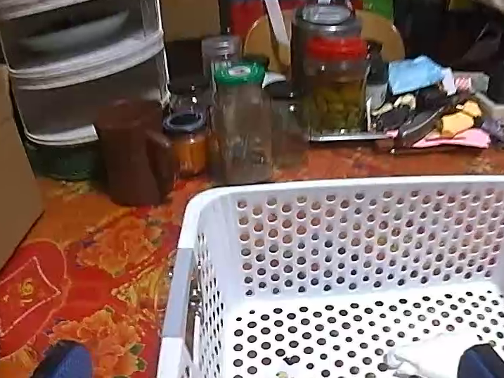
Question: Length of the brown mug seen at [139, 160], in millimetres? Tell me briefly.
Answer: Around 135 mm, longest side.

